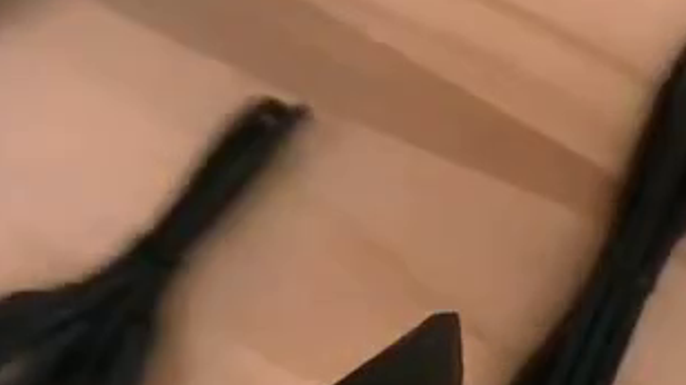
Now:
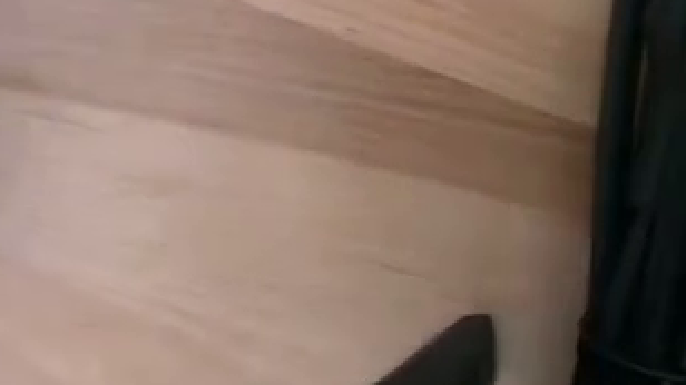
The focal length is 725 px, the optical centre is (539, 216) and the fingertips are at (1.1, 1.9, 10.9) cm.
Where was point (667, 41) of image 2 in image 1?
[669, 134]
